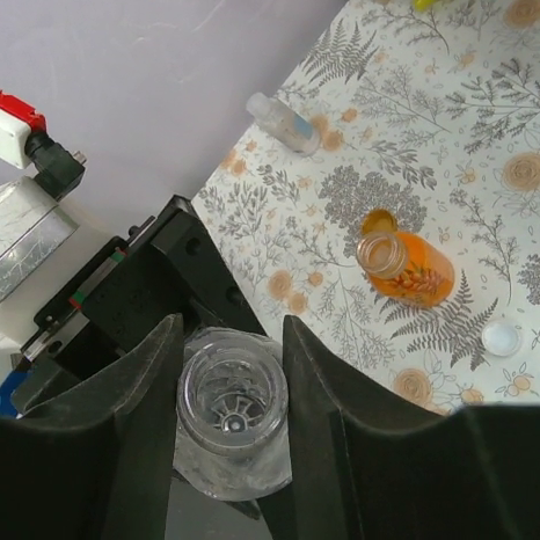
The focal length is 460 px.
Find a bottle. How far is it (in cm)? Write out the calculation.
Position in the image: (276, 117)
Edge pixels: (274, 137), (292, 111)
Span in pixels = sqrt((292 - 274)^2 + (137 - 111)^2) = 32 px
Actual span ≈ 4.0 cm
Depth = focal length * actual span / span in pixels = 460 * 4.0 / 32 = 57.5 cm
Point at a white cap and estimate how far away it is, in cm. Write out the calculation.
Position in the image: (500, 336)
Edge pixels: (502, 319), (502, 356)
Span in pixels = 356 - 319 = 37 px
Actual span ≈ 3.4 cm
Depth = focal length * actual span / span in pixels = 460 * 3.4 / 37 = 42.3 cm
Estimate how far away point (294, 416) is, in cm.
11.3
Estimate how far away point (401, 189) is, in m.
0.518
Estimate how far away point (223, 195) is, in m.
0.730
